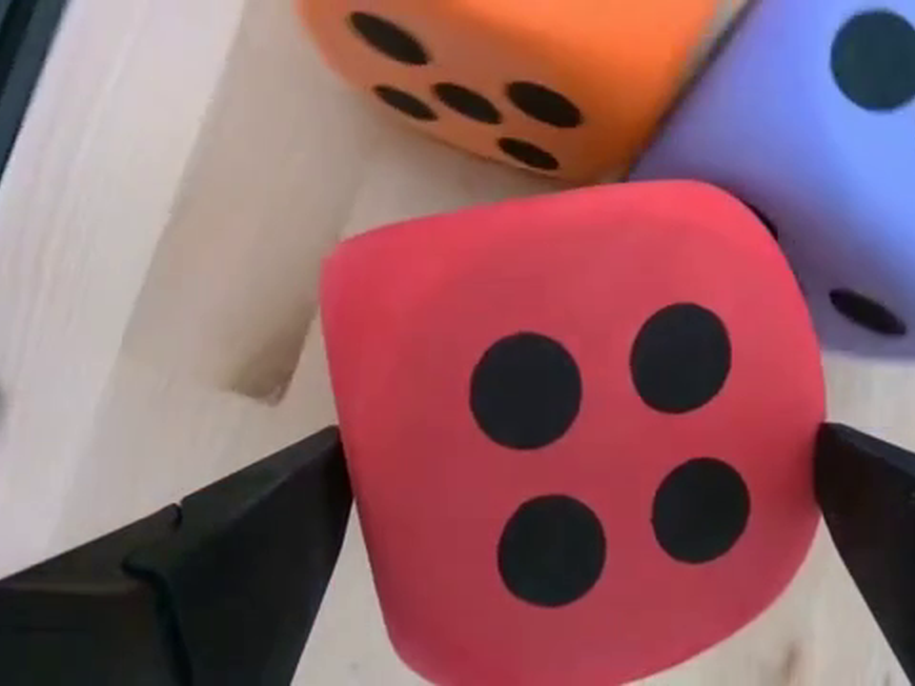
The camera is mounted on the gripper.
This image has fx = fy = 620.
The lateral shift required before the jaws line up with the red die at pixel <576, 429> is 0.2 cm left.
